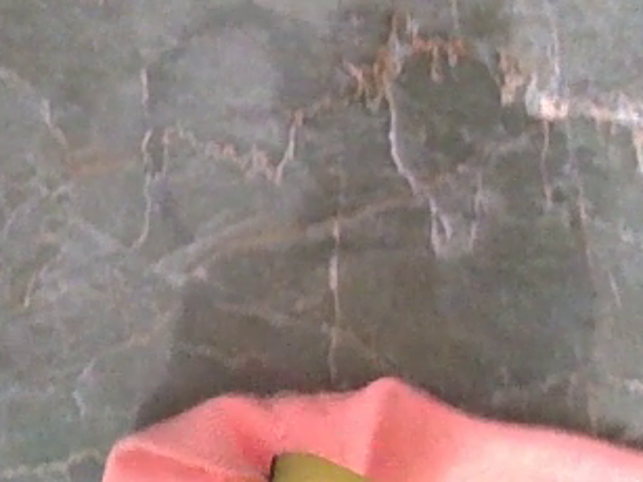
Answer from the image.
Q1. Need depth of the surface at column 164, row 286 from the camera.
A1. 4.1 inches.

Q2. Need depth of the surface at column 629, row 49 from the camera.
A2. 3.7 inches.

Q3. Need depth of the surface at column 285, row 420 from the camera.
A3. 4.1 inches.

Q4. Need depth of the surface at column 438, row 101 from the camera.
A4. 3.8 inches.

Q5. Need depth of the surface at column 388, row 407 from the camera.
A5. 4.0 inches.

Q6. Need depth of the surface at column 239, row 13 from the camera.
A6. 3.8 inches.

